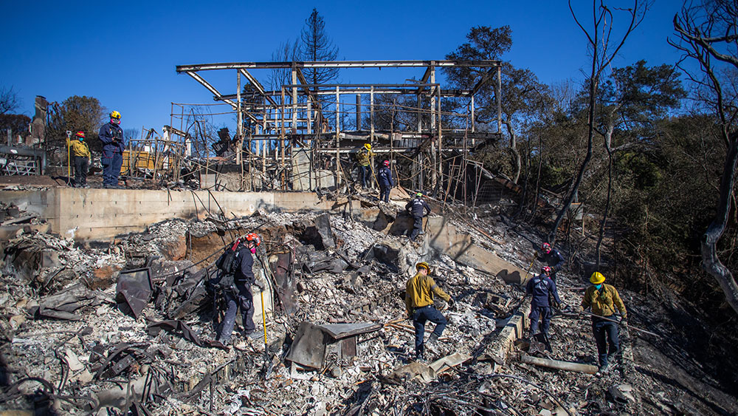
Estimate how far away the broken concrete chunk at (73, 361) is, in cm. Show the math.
Endpoints: (66, 349), (82, 370)
Actual size ≈ 33.8 cm
Size in pixels = √((82 − 66)² + (370 − 349)²) = 26 px
Focal length ≈ 360 px
Depth = focal length × actual size / size in pixels = 360 × 33.8 / 26 = 468.0 cm
